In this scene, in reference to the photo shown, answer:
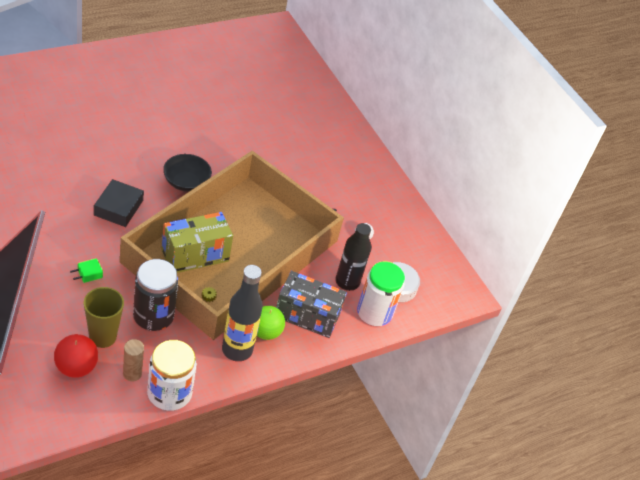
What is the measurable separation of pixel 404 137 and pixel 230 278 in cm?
55.2

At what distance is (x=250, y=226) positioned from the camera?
215.6cm

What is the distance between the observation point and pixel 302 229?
7.141 ft

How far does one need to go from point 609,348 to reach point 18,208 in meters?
1.823

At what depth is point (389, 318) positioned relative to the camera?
2031mm

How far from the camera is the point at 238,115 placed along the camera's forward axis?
238.5 cm

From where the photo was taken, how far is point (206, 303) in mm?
1911

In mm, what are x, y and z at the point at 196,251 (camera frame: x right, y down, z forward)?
(-243, 23, 2012)

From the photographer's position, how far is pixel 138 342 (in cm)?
181.7

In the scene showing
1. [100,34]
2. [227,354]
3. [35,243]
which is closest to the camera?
[35,243]

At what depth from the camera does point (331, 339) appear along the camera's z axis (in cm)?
200.0

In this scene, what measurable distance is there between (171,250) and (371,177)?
54.6cm

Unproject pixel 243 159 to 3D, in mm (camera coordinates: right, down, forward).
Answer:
(-164, -172, 2183)

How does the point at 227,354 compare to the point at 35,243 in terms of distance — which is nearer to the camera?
the point at 35,243

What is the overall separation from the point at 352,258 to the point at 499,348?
1114 mm

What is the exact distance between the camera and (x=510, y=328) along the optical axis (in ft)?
10.010

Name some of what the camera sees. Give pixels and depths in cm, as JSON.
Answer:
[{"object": "box", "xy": [310, 304], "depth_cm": 195.4}]

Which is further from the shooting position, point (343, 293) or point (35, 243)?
point (343, 293)
